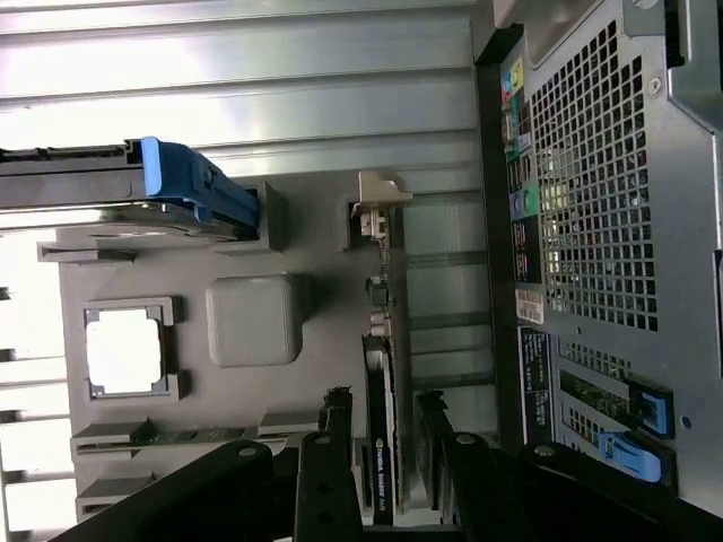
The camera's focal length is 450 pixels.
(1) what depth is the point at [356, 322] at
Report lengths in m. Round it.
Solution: approx. 0.28m
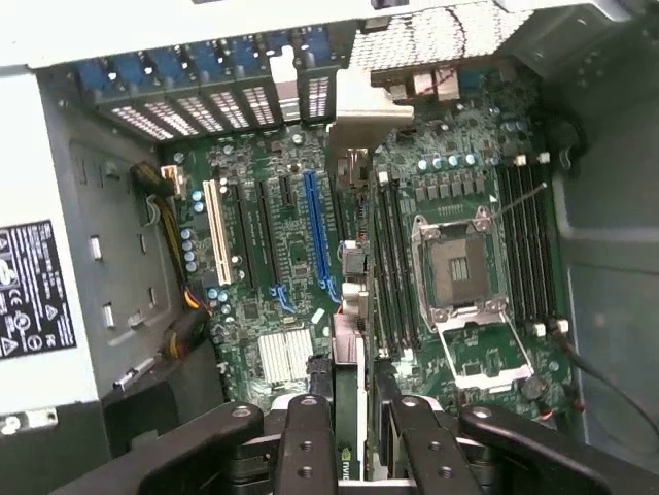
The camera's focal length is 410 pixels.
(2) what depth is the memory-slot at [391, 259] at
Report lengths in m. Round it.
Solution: approx. 0.34m
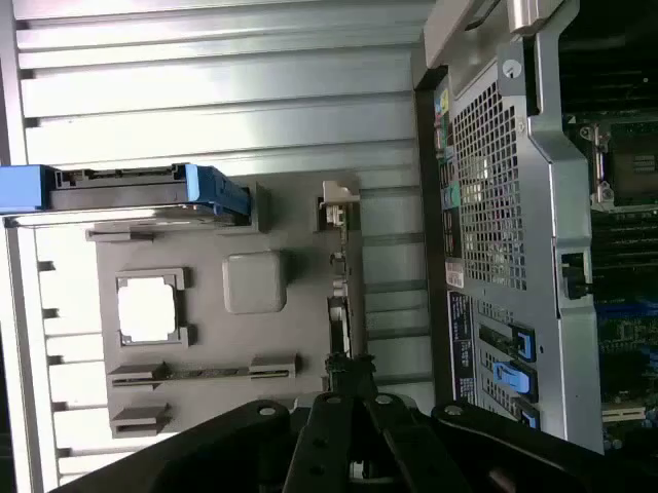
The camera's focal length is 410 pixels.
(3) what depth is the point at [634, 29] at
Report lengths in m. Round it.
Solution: approx. 0.29m
